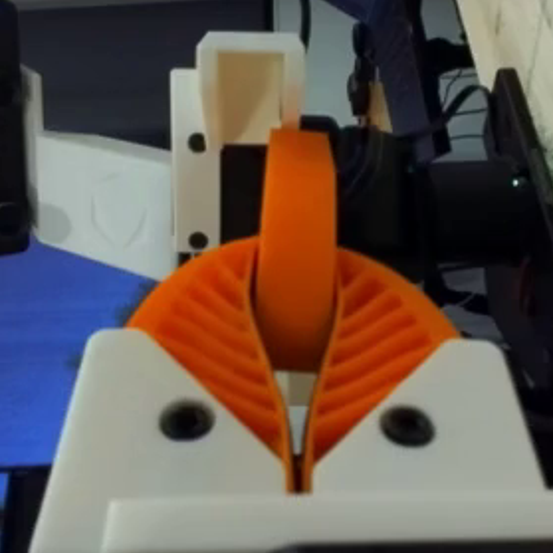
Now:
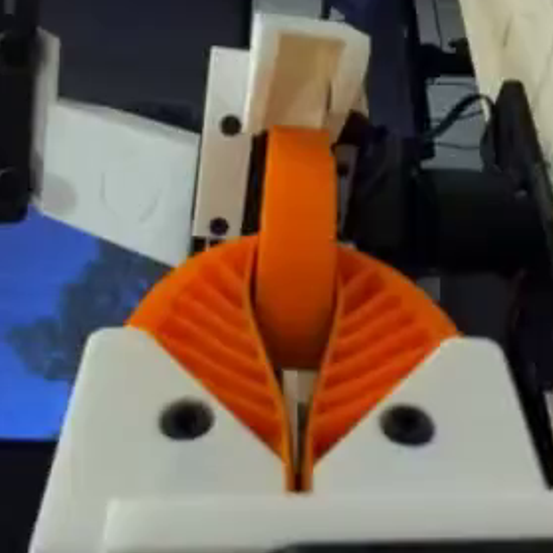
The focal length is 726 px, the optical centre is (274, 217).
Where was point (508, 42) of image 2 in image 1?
[500, 29]
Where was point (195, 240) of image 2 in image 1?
[180, 255]
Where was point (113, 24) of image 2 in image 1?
[138, 49]
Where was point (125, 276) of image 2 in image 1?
hidden
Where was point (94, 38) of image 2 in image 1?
[120, 64]
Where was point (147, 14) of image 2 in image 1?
[170, 36]
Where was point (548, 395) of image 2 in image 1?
out of view
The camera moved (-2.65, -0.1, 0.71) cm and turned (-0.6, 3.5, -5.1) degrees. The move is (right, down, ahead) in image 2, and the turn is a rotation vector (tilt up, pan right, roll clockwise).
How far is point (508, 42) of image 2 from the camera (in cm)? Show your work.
Match in image 1: (500, 29)
Lens distortion: small
With the camera's turn undone = (500, 29) rotated by (0.6, -3.5, 5.1) degrees = (469, 43)
Disparity in x = 469 - 508 = -39 px
Pixels from centre = 469 - 274 = 195 px
Depth = (focal length × move right - pixels from centre × move ahead) / disparity = (726 × (-2.65) - 195 × 0.71) / (-39) = (-1923.9 - 138.45) / (-39) = -2062.35 / (-39) = 52.9 cm
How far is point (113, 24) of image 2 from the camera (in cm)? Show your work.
Match in image 1: (138, 49)
Lens distortion: small
With the camera's turn undone = (138, 49) rotated by (0.6, -3.5, 5.1) degrees = (107, 25)
Disparity in x = 107 - 113 = -6 px, too small to triangulate
Depth by eye ≈ 319.2 cm
